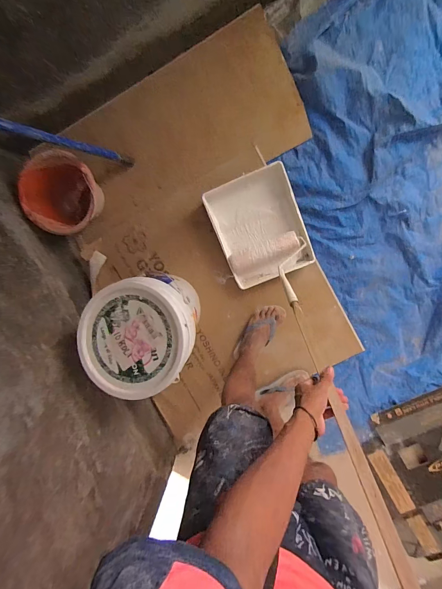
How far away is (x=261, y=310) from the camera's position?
1.104 metres

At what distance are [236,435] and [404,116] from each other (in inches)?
40.94

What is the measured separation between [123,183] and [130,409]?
2.616 feet

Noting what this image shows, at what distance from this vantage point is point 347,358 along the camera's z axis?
1132 millimetres

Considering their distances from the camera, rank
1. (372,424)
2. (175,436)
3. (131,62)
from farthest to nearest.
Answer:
(175,436) > (372,424) > (131,62)

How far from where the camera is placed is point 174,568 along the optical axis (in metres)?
0.258

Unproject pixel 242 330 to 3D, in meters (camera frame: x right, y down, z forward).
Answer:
(0.082, 0.134, 1.163)

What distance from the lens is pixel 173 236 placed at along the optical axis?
107.8 cm

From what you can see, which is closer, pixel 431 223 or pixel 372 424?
pixel 431 223

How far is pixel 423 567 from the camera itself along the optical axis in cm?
127.5

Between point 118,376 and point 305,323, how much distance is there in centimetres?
68.0

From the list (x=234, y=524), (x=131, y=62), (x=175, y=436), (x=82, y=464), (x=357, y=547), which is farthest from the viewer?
(x=175, y=436)

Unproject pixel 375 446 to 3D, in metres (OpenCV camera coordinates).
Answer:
(0.590, 0.577, 1.177)

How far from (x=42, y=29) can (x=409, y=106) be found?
1.033 m

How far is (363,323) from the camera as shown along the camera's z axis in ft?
3.635

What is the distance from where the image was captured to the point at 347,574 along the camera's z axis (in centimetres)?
47.4

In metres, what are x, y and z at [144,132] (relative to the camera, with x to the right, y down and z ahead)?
(-0.260, -0.558, 1.021)

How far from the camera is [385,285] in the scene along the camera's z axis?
106.4cm

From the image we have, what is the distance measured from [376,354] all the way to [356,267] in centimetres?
33.5

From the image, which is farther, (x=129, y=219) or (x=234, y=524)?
(x=129, y=219)

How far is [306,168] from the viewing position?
100.8cm

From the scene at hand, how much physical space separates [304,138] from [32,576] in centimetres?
130.7

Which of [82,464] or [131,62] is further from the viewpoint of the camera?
[131,62]
